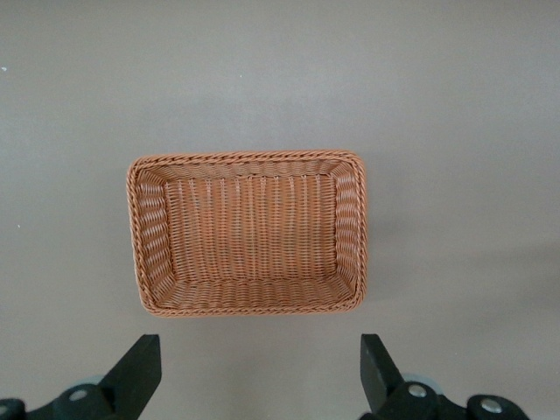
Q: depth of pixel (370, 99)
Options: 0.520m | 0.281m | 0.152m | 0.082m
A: 0.520m
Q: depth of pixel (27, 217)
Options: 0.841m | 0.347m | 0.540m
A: 0.540m
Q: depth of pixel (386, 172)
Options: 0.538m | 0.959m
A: 0.538m
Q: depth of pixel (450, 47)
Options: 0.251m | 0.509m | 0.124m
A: 0.509m
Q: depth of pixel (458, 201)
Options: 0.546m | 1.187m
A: 0.546m
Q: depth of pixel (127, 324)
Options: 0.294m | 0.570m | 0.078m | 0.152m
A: 0.570m
